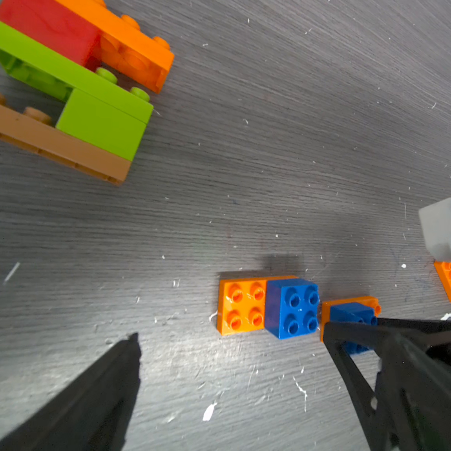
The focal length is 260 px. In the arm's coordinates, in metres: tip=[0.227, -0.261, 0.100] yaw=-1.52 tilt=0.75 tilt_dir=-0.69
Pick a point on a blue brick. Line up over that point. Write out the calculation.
Blue brick: at (271, 306)
Spot straight below the gripper: (184, 299)
Error right in the picture ≈ 0.054 m
Error up in the picture ≈ -0.008 m
Picture right, in the arm's axes = (cos(yaw), sin(yaw)) = (cos(-1.52), sin(-1.52)) = (0.051, -0.999)
Picture up, in the arm's axes = (-sin(yaw), cos(yaw)) = (0.999, 0.051)
Move = error right × picture right + error up × picture up = 0.054 × (0.051, -0.999) + (-0.008) × (0.999, 0.051) = (-0.005, -0.054) m
New position = tip + move = (0.227, -0.261) + (-0.005, -0.054) = (0.222, -0.315) m
Distance to move = √((-0.005)² + (-0.054)²) = 0.054 m
Lined up already (within 0.02 m)? 0.054 ≥ 0.02, so no
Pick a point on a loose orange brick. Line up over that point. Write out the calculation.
Loose orange brick: at (449, 282)
Spot straight below the gripper: (184, 299)
Error right in the picture ≈ 0.317 m
Error up in the picture ≈ -0.022 m, ignoring height (the point only appears above the landing spot because of the viewpoint)
Picture right, in the arm's axes = (cos(yaw), sin(yaw)) = (cos(-1.52), sin(-1.52)) = (0.051, -0.999)
Picture up, in the arm's axes = (-sin(yaw), cos(yaw)) = (0.999, 0.051)
Move = error right × picture right + error up × picture up = 0.317 × (0.051, -0.999) + (-0.022) × (0.999, 0.051) = (-0.006, -0.318) m
New position = tip + move = (0.227, -0.261) + (-0.006, -0.318) = (0.221, -0.579) m
Distance to move = √((-0.006)² + (-0.318)²) = 0.318 m
Lined up already (within 0.02 m)? 0.318 ≥ 0.02, so no
